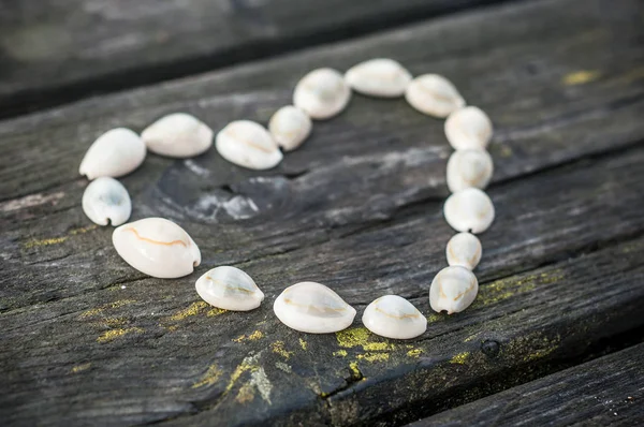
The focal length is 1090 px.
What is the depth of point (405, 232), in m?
0.31
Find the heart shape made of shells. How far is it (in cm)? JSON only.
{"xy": [266, 152], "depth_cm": 32.5}
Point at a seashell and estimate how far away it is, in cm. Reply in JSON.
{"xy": [157, 248], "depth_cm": 28.4}
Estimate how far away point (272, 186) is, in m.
0.32
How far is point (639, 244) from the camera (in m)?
0.31
